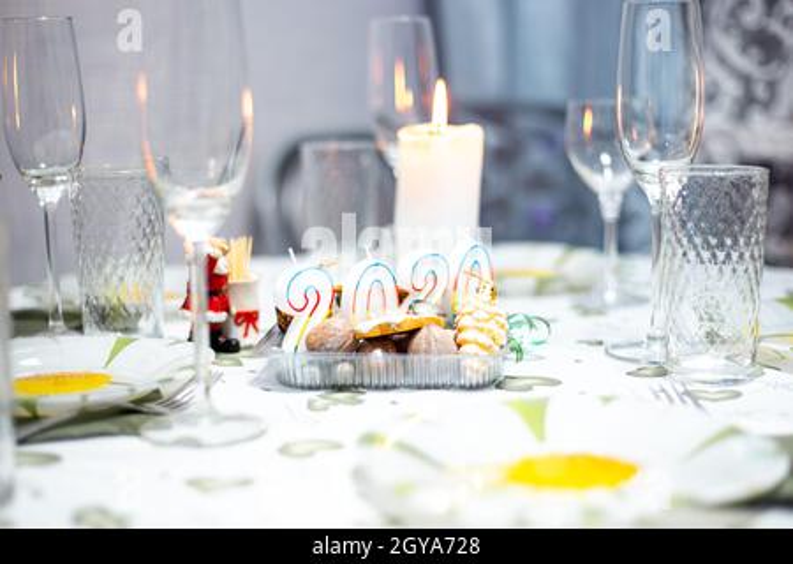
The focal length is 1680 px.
how wide would u say the diamond-patterned tumbler at pixel (712, 270) is
A: 7 centimeters
B: 23 centimeters
C: 42 centimeters
D: 13 centimeters
Answer: A
How long is the pastry at pixel (395, 325), as best you can tell?
A: 1 centimeter
B: 4 centimeters
C: 2 centimeters
D: 6 centimeters
Answer: D
What's nearer the camera in this picture, the lit white pillar candle at pixel (439, 171) or the foil tray?
A: the lit white pillar candle
B: the foil tray
Answer: B
how wide would u say the lit white pillar candle at pixel (439, 171) is
A: 14 centimeters
B: 7 centimeters
Answer: B
Along the viewing direction, how far away is the pastry at pixel (395, 325)?
A: 118 centimeters
B: 56 centimeters
C: 247 centimeters
Answer: A
If you measured straight from the lit white pillar candle at pixel (439, 171) to the diamond-patterned tumbler at pixel (712, 270) with a ruler, what would you get?
A: 26 centimeters
B: 12 centimeters
Answer: A
